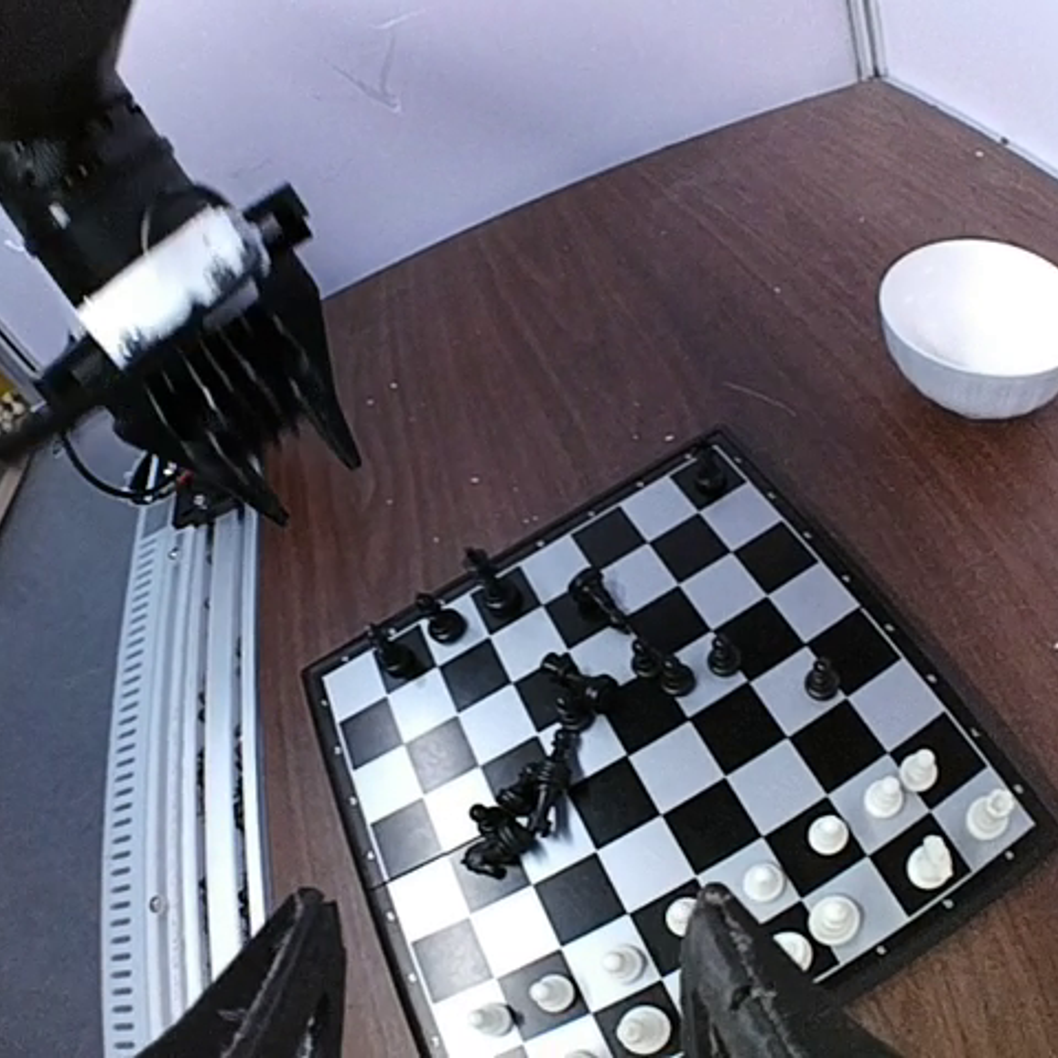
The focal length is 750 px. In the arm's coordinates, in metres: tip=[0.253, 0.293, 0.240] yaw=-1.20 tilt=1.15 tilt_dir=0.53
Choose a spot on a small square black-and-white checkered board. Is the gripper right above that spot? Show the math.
Small square black-and-white checkered board: at (708, 783)
Where the gripper would land: (690, 1003)
Error right in the image ~ 0.019 m
Error up in the image ~ 0.091 m
Image right, in the arm's axes = (cos(yaw), sin(yaw)) = (cos(-1.20), sin(-1.20)) = (0.362, -0.932)
Image up, in the arm's axes = (-sin(yaw), cos(yaw)) = (0.932, 0.362)
Move = error right * image right + error up * image up = 0.019 * (0.362, -0.932) + 0.091 * (0.932, 0.362) = (0.092, 0.015) m
New position = tip + move = (0.253, 0.293) + (0.092, 0.015) = (0.345, 0.308) m
Length of the move = sqrt(0.092**2 + 0.015**2) = 0.093 m
Lined up (within 0.02 m)? 0.093 >= 0.02, so no
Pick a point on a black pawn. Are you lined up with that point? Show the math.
Black pawn: at (448, 627)
Where the gripper would land: (690, 1003)
Error right in the image ~ -0.099 m
Error up in the image ~ 0.194 m
Image right, in the arm's axes = (cos(yaw), sin(yaw)) = (cos(-1.20), sin(-1.20)) = (0.362, -0.932)
Image up, in the arm's axes = (-sin(yaw), cos(yaw)) = (0.932, 0.362)
Move = error right * image right + error up * image up = -0.099 * (0.362, -0.932) + 0.194 * (0.932, 0.362) = (0.145, 0.162) m
New position = tip + move = (0.253, 0.293) + (0.145, 0.162) = (0.398, 0.455) m
Length of the move = sqrt(0.145**2 + 0.162**2) = 0.217 m
Lined up (within 0.02 m)? 0.217 >= 0.02, so no
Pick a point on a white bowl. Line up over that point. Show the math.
White bowl: at (986, 325)
Where the gripper would land: (690, 1003)
Error right in the image ~ 0.240 m
Error up in the image ~ 0.310 m
Image right, in the arm's axes = (cos(yaw), sin(yaw)) = (cos(-1.20), sin(-1.20)) = (0.362, -0.932)
Image up, in the arm's axes = (-sin(yaw), cos(yaw)) = (0.932, 0.362)
Move = error right * image right + error up * image up = 0.240 * (0.362, -0.932) + 0.310 * (0.932, 0.362) = (0.376, -0.111) m
New position = tip + move = (0.253, 0.293) + (0.376, -0.111) = (0.629, 0.182) m
Length of the move = sqrt(0.376**2 + (-0.111)**2) = 0.392 m
Lined up to begin with (within 0.02 m)? 0.392 >= 0.02, so no
